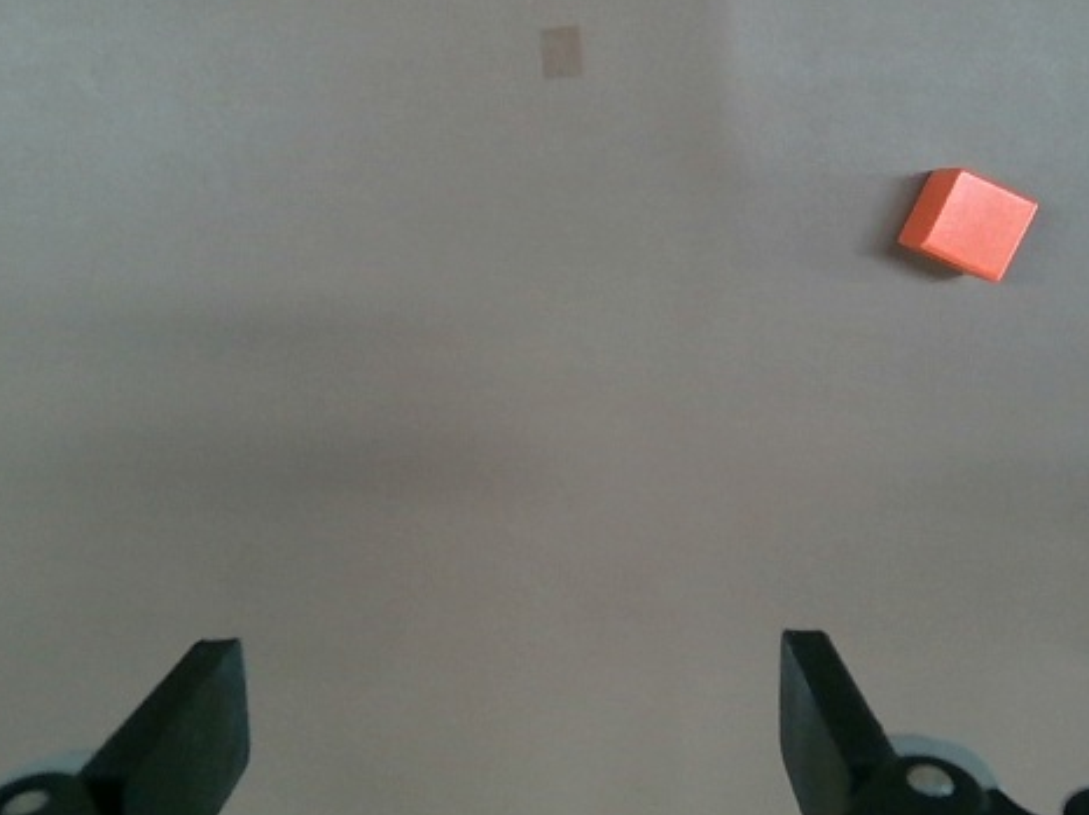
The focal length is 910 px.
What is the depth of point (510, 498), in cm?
58.5
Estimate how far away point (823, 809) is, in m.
0.127
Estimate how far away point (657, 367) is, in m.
0.568
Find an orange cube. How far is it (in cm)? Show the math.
Pixel: (966, 223)
Endpoints: (915, 200), (1018, 246)
Size in the image = sqrt((1018 - 915)**2 + (246 - 200)**2) = 113 px
Physical size ~ 6.2 cm
Depth = focal length * physical size / size in the image = 910 * 6.2 / 113 = 49.9 cm
